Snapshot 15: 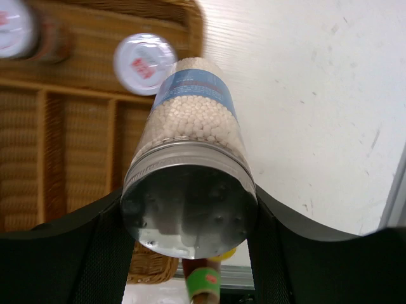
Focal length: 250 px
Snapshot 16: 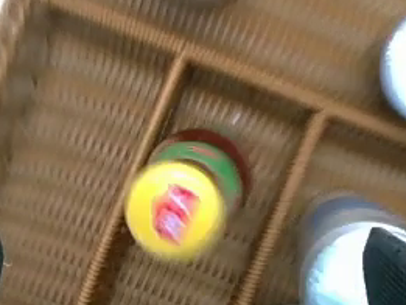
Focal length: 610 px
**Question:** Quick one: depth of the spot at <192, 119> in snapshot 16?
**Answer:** 16 inches

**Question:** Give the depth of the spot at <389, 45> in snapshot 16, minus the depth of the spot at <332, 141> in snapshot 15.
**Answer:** -4 inches

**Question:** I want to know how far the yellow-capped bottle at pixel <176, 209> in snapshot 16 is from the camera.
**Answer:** 8 inches

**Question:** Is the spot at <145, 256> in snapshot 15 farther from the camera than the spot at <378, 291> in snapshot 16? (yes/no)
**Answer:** yes

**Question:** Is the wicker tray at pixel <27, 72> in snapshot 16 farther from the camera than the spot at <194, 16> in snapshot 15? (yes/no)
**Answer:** yes

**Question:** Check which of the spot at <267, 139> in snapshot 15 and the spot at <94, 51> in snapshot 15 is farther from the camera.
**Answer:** the spot at <267, 139> in snapshot 15

